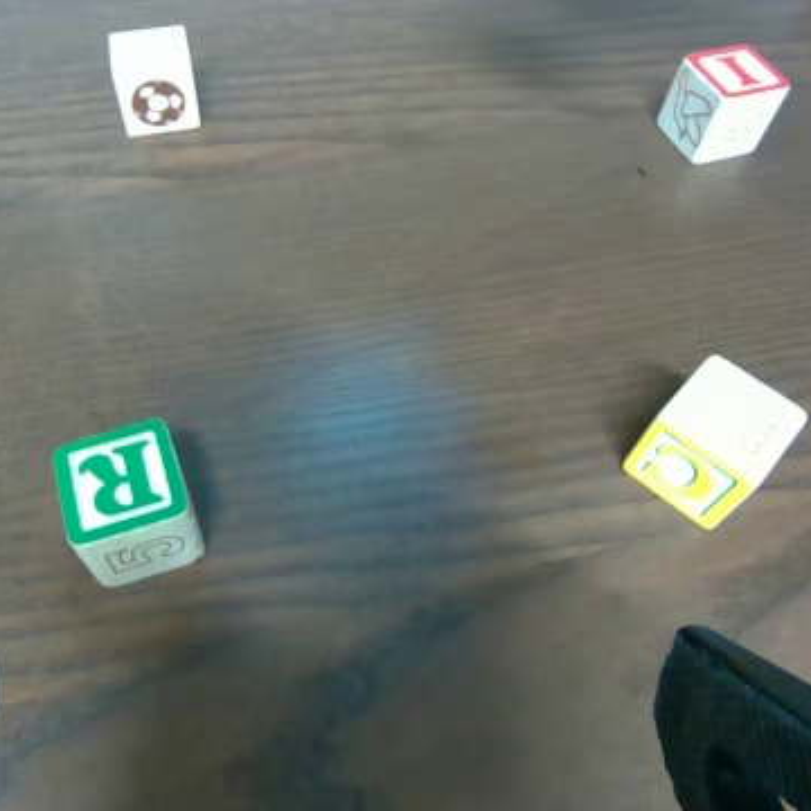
Query: The cube at (x=731, y=88) lands on which side, right or left, if the image is flipped side-to-side?
Result: left
Query: Which side of the yellow-sided block at (x=697, y=483) is its far side from the gripper, right or left, as the camera sees it?
Result: right
Query: Is a leftward sweep from the image centre the one that risks meeting the cube at (x=731, y=88)?
Result: no
